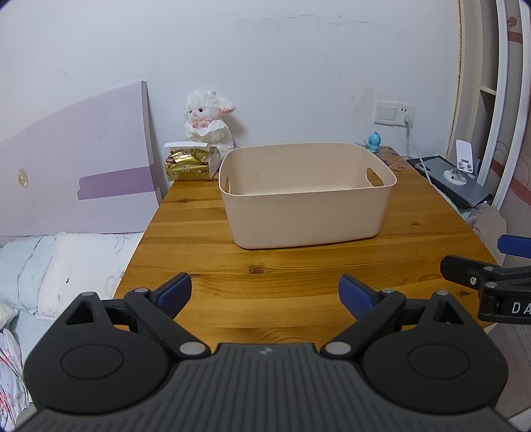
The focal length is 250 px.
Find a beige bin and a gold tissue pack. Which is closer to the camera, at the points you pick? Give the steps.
Beige bin: pixel (286, 195), depth ~ 34.4 cm
Gold tissue pack: pixel (190, 159), depth ~ 63.9 cm
Comparison: 34.4 < 63.9
Closer to the camera: beige bin
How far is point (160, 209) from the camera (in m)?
0.547
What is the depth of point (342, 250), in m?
0.413
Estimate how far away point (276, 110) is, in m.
0.769
